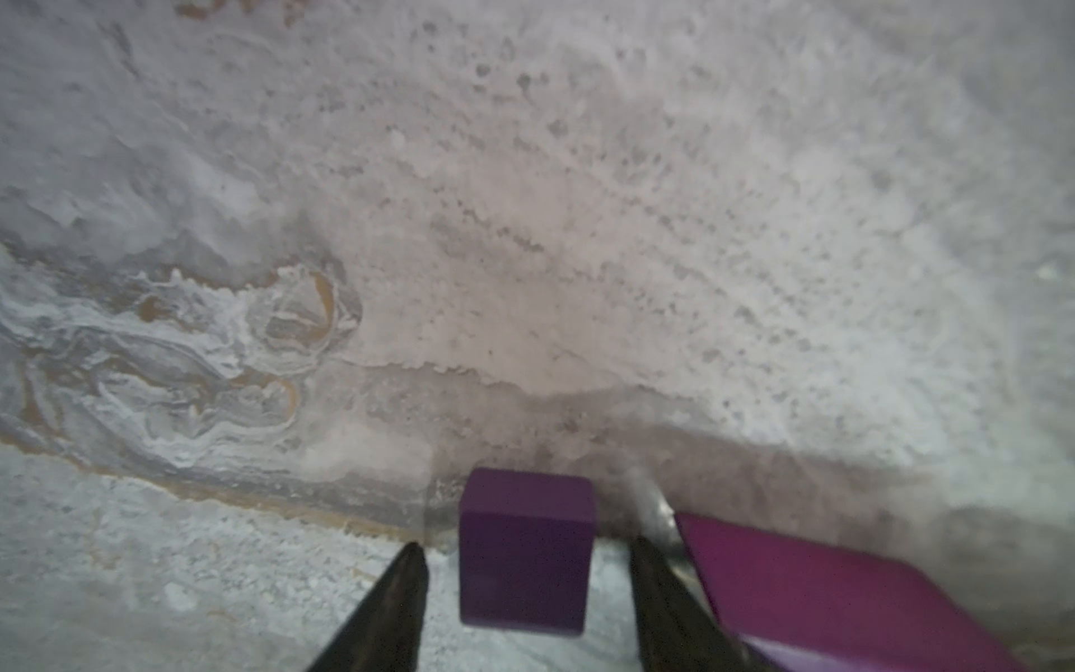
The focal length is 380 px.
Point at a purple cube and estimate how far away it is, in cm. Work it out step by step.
Location: (527, 587)
Edges: (459, 545), (591, 558)
Size in the image = sqrt((591 - 459)^2 + (558 - 545)^2) = 133 px
Physical size ≈ 2.8 cm
Distance = focal length * physical size / size in the image = 380 * 2.8 / 133 = 8.0 cm
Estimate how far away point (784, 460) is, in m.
0.08
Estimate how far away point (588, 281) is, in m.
0.08
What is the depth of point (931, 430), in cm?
8.0
